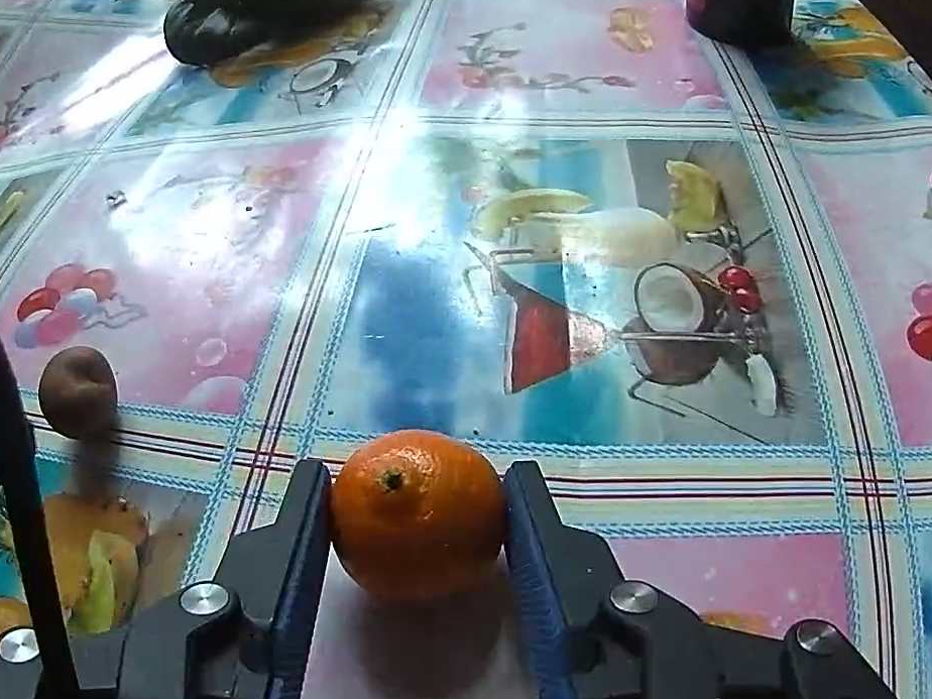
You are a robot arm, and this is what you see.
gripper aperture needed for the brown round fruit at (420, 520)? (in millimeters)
31 mm
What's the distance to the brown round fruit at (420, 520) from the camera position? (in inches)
4.0 in
